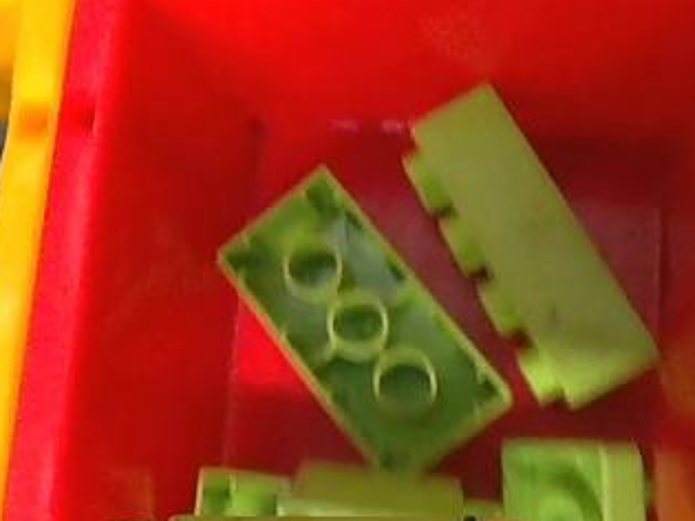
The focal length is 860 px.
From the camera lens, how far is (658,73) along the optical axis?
164mm

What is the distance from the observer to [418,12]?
0.152 meters

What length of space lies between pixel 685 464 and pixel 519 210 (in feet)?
0.181

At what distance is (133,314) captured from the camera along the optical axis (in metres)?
0.159

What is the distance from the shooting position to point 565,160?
20.2 centimetres

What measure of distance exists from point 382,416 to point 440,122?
62mm

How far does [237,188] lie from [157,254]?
0.044 meters

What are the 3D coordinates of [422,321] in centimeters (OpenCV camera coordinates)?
(1.6, 1.3, 18.4)

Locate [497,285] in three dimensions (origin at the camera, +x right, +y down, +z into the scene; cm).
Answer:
(3.0, 0.5, 17.6)

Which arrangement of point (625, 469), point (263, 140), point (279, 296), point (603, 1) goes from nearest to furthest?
point (603, 1) → point (625, 469) → point (279, 296) → point (263, 140)

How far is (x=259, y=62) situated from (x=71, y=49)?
4.2cm

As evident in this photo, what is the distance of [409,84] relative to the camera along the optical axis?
184 millimetres

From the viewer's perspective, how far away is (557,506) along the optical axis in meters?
0.174

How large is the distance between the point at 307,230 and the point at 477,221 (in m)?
0.038

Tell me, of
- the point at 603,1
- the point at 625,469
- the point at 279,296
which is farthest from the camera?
the point at 279,296

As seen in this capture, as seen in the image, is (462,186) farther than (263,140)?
No

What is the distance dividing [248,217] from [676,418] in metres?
0.107

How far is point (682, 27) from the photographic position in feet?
0.485

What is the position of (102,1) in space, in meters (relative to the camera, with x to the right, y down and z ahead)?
(-0.043, -0.046, 0.148)

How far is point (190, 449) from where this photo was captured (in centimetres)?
18.6

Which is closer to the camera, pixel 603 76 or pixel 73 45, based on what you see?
pixel 73 45

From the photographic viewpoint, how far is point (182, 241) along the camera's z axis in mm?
178
